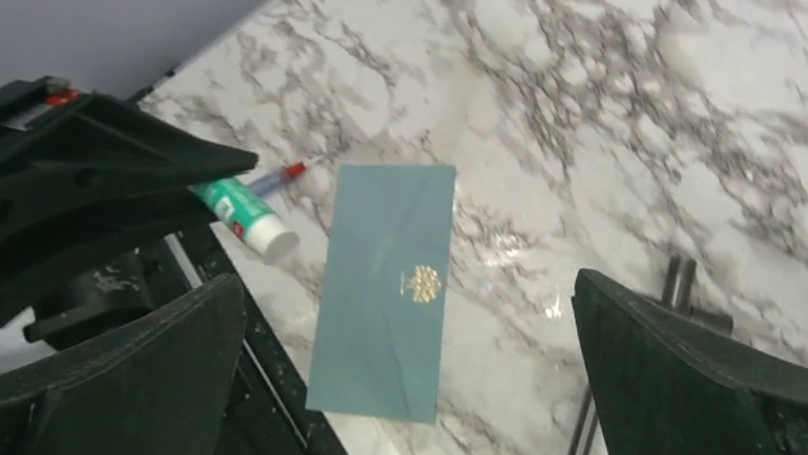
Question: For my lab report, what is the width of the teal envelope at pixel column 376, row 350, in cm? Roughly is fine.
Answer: about 11 cm

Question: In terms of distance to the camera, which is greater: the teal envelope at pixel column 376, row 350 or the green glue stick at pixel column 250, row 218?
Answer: the teal envelope

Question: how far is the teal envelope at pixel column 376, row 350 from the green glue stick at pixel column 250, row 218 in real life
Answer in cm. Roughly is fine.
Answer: about 26 cm

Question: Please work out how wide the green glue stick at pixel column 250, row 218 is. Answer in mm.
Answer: about 18 mm

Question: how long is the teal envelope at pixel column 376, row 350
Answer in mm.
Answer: about 219 mm

